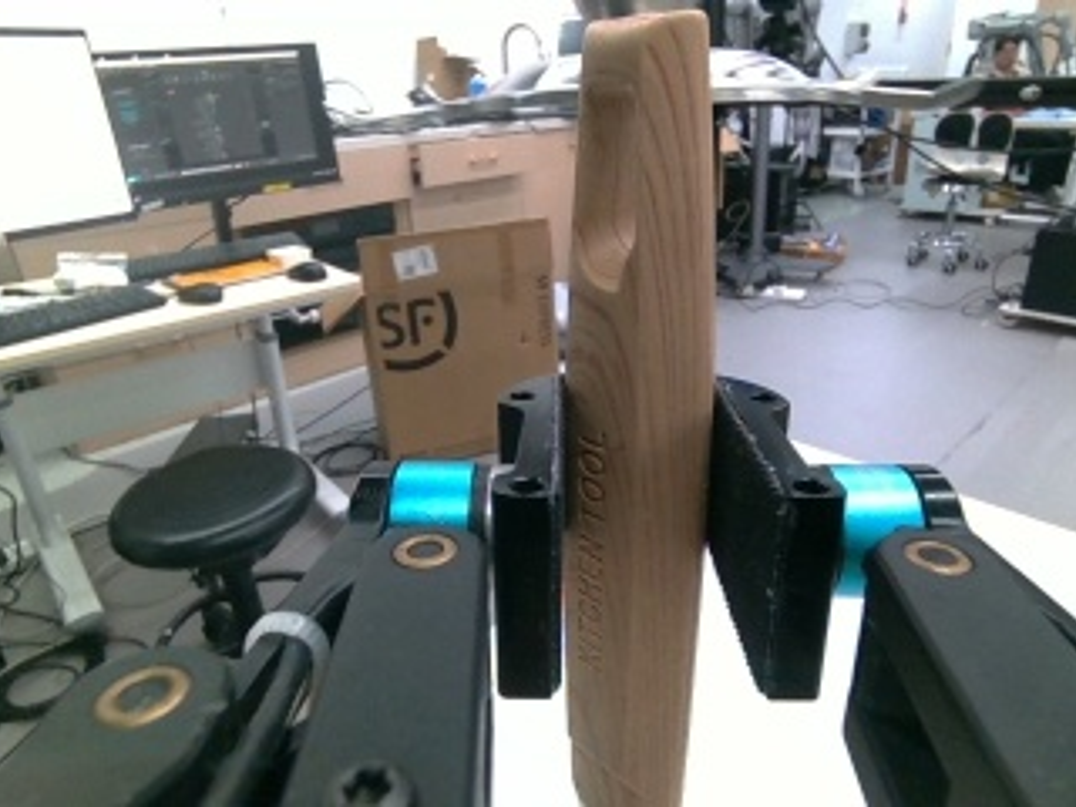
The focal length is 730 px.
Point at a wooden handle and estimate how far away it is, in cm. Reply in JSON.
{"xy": [640, 263], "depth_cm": 8.6}
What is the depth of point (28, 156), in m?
1.28
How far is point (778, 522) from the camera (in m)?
0.08
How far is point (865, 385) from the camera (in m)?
2.53
